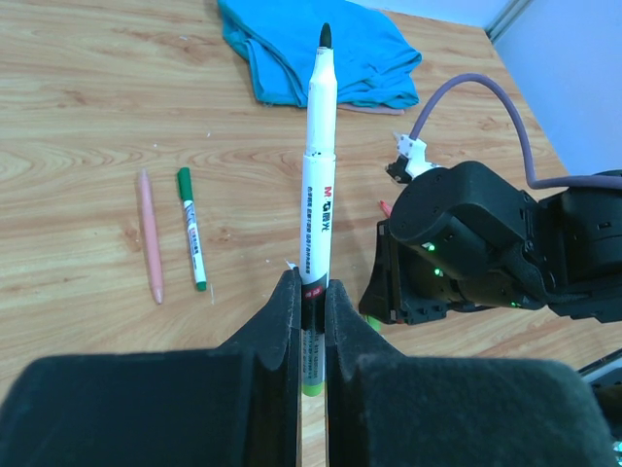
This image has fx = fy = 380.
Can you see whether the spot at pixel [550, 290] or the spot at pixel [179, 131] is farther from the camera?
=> The spot at pixel [179, 131]
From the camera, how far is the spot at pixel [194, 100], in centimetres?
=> 47.6 cm
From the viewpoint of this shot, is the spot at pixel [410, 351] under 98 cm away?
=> Yes
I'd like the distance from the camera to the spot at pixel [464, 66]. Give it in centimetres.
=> 75.9 cm
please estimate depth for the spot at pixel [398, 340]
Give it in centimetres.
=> 44.3 cm
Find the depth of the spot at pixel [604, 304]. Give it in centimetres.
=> 21.3 cm
